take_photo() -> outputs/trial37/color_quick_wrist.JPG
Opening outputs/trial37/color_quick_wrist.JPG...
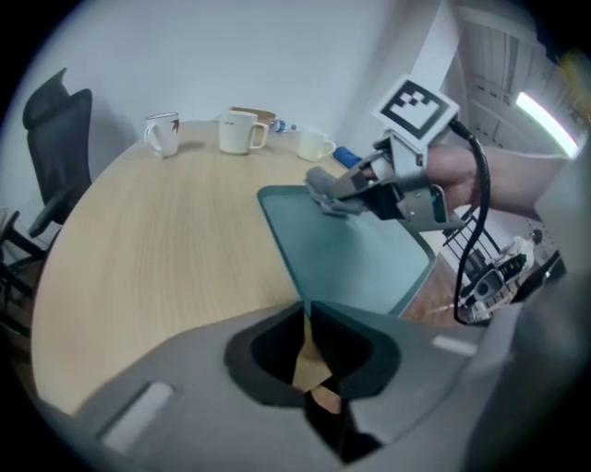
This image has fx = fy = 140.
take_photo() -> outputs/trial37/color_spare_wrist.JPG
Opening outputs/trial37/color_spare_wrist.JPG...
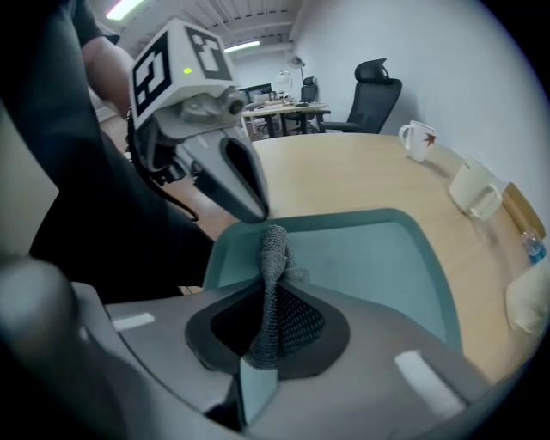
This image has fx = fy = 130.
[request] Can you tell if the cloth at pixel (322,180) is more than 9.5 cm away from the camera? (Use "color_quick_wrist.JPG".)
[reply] yes
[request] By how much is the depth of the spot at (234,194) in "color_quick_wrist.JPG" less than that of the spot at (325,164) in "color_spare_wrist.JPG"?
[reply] 3.7 cm
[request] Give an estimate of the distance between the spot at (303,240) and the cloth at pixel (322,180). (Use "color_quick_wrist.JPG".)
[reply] approximately 10.7 cm
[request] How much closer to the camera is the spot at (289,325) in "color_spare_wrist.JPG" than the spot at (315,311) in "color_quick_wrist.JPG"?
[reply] 2.3 cm
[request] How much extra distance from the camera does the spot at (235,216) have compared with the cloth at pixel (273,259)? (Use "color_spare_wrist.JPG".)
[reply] approximately 2.0 cm
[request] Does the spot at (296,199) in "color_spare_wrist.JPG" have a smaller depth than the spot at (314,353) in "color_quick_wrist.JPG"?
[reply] no
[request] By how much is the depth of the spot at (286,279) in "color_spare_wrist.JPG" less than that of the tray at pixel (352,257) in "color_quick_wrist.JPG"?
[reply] 7.9 cm
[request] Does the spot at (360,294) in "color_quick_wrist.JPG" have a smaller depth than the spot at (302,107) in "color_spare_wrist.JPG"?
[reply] yes
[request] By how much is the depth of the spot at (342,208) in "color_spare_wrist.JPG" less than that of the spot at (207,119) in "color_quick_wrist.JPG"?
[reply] 37.8 cm
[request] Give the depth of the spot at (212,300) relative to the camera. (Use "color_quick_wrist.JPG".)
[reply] approximately 10.0 cm
